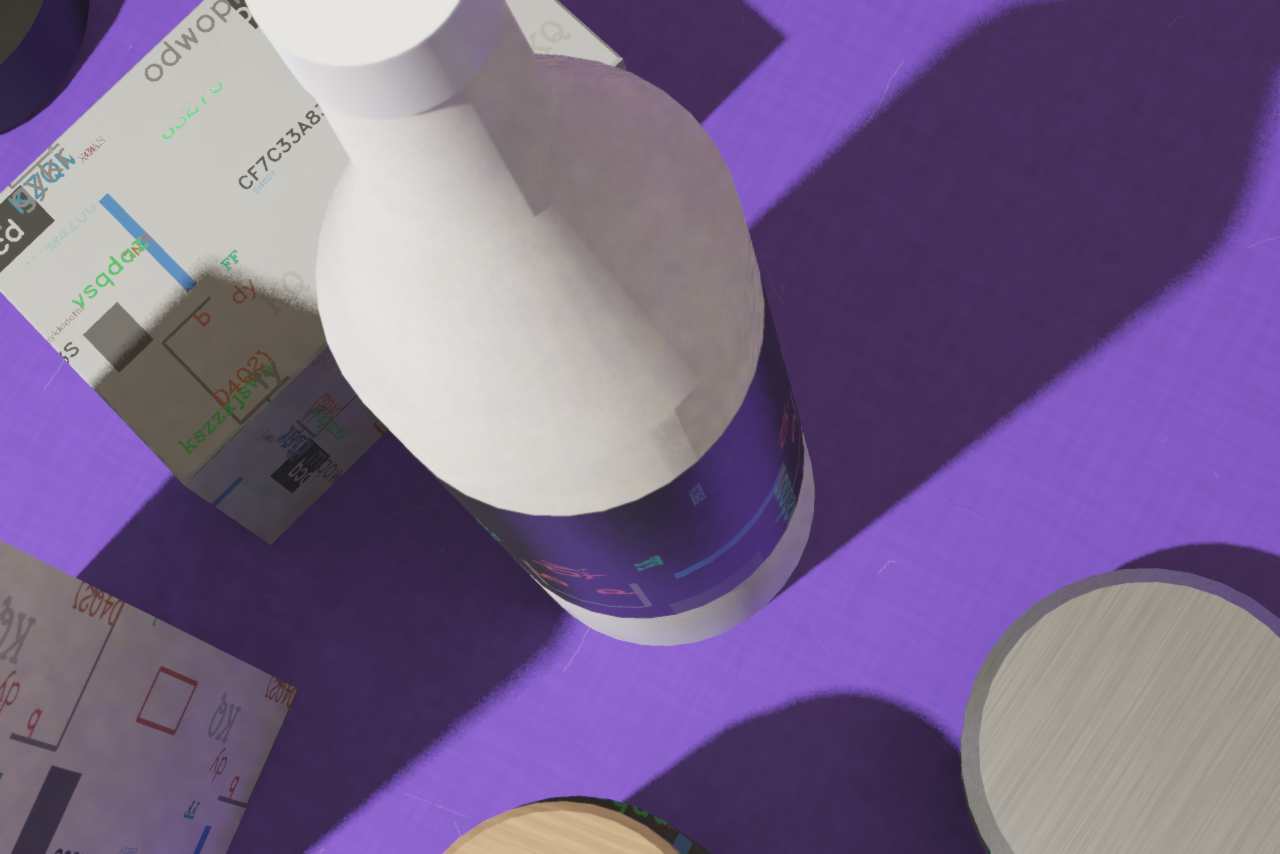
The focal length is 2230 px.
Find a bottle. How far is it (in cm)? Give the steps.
Location: (555, 310)
Opposite edges: (335, 357), (752, 245)
Span in the image = √((752 − 335)² + (357 − 245)²) = 432 px
Actual span ≈ 7.4 cm
Depth = focal length × actual span / span in the image = 2230 × 7.4 / 432 = 38.2 cm
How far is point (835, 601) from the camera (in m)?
0.552
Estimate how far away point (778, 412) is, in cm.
45.6
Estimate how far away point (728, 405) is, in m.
0.404
